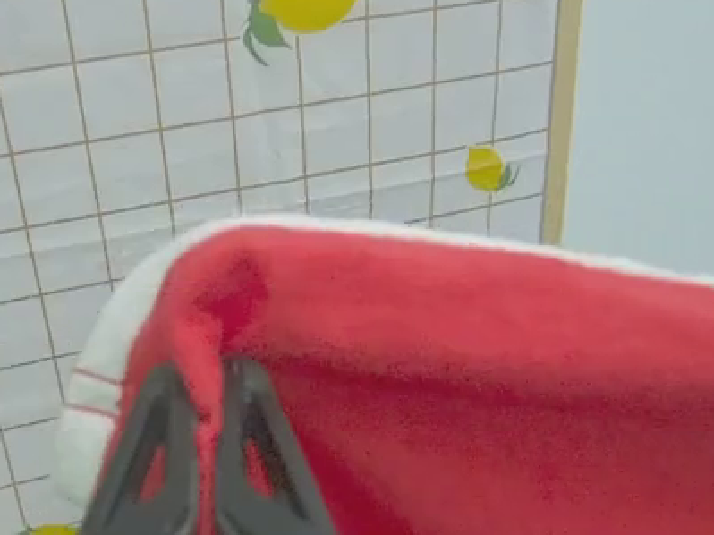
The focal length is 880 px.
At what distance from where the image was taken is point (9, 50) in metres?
0.485

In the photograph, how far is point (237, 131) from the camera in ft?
1.841

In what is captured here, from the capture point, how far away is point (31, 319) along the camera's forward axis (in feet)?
1.798

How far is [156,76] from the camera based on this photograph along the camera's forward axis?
0.528 meters

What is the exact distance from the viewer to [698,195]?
973 mm

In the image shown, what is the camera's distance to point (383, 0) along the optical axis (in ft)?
1.876

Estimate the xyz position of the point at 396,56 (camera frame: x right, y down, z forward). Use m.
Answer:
(0.021, -0.135, 0.589)

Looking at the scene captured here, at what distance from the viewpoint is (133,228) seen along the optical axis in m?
0.556

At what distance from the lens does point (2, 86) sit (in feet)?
1.606

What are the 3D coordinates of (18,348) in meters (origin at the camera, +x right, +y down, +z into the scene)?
(-0.223, 0.051, 0.552)

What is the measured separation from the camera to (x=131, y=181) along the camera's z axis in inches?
21.42
